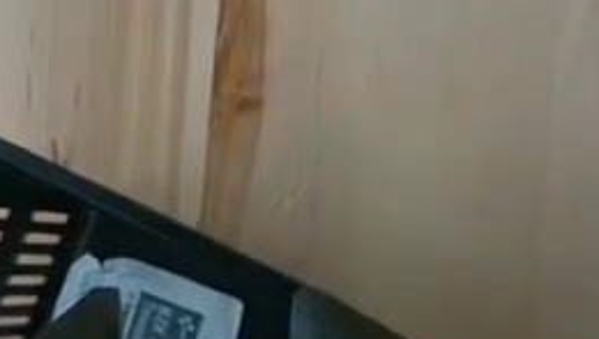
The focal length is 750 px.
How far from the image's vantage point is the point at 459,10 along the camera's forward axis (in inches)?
8.04

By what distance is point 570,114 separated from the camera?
197mm

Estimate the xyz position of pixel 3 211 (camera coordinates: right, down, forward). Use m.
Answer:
(-0.080, 0.011, 0.192)

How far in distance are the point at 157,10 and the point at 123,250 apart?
0.240 ft

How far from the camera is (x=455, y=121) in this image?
0.666 ft

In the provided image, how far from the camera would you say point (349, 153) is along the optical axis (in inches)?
8.23

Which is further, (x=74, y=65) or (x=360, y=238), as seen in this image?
(x=74, y=65)

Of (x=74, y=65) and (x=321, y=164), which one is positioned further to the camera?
(x=74, y=65)

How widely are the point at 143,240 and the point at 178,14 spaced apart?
0.224ft

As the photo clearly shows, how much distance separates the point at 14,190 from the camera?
0.191 meters

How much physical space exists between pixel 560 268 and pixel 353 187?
0.053 metres

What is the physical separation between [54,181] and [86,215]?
0.041 metres

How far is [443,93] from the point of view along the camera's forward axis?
20.4 centimetres

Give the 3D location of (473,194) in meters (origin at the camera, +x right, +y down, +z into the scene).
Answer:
(0.043, 0.007, 0.201)

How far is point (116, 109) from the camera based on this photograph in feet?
0.743

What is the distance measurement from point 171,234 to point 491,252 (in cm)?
8.2

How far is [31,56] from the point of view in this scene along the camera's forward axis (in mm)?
235

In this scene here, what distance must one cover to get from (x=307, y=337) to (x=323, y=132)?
11.9 centimetres

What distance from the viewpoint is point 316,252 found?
0.210 metres

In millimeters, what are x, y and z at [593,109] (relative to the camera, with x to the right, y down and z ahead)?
(68, -14, 196)

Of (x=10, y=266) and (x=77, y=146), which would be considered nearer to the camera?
(x=10, y=266)
